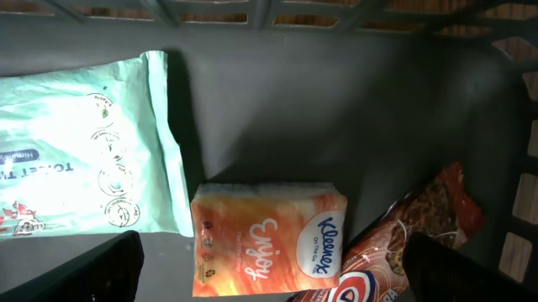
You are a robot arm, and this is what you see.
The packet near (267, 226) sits three centimetres from the gripper's fingertips.
